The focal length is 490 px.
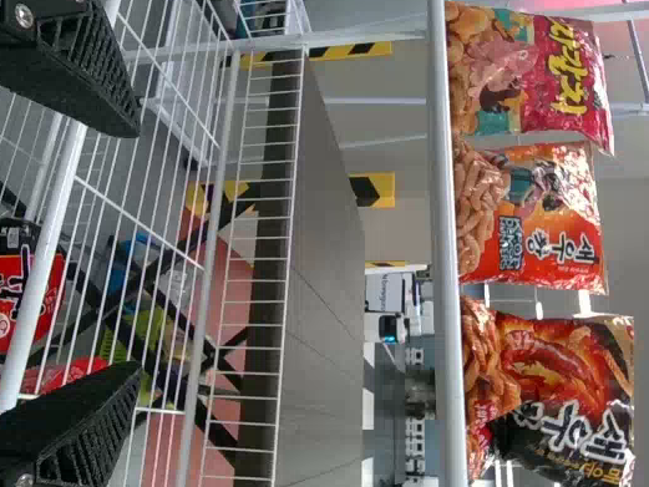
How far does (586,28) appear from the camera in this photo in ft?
1.903

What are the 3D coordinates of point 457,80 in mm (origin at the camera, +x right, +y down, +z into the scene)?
(144, -177, 528)

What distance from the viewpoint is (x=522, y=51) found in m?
0.537

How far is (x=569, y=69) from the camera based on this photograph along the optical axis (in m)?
0.541

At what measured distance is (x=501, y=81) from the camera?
52.9cm

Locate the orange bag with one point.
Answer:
[536, 219]

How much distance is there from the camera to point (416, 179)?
5.629ft

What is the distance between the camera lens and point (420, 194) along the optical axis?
5.679 ft

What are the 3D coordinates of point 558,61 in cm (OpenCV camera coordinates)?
(26.1, -20.3, 54.1)

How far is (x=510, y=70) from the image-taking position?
0.531m

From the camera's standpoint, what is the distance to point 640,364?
211.9cm
